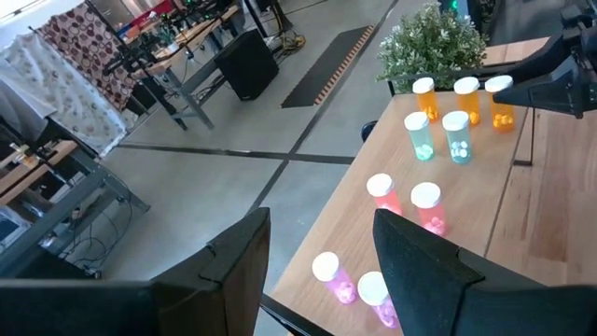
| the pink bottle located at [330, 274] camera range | 27 cm |
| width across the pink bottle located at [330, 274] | 2 cm |
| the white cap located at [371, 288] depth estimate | 24 cm |
